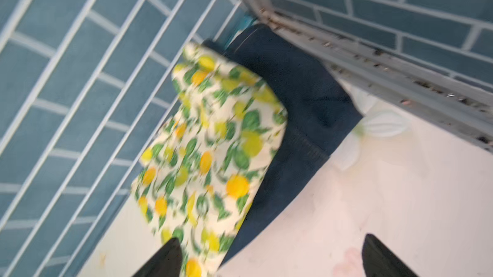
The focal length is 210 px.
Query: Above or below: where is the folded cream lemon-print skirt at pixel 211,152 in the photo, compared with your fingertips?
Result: above
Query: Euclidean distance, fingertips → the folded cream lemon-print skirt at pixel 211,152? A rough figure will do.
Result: about 0.15 m
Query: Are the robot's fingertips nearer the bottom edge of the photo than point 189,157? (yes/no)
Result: yes
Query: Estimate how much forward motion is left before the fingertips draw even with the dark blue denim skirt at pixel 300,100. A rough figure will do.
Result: about 0.16 m
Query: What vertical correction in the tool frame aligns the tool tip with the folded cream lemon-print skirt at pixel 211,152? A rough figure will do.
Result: down by 0.04 m
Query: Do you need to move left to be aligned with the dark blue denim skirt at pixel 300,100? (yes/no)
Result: no
